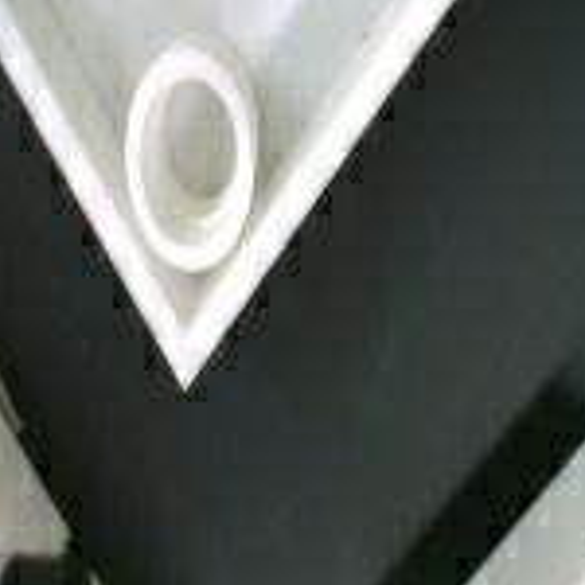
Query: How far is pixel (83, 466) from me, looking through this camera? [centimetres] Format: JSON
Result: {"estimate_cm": 20.0}
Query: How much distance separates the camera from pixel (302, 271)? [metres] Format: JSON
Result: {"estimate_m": 0.191}
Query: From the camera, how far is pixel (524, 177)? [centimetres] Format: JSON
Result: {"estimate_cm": 18.7}
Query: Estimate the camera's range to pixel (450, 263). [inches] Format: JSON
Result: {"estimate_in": 7.5}
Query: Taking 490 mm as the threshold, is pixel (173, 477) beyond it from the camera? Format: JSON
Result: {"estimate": false}
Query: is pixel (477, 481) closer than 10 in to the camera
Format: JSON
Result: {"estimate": true}
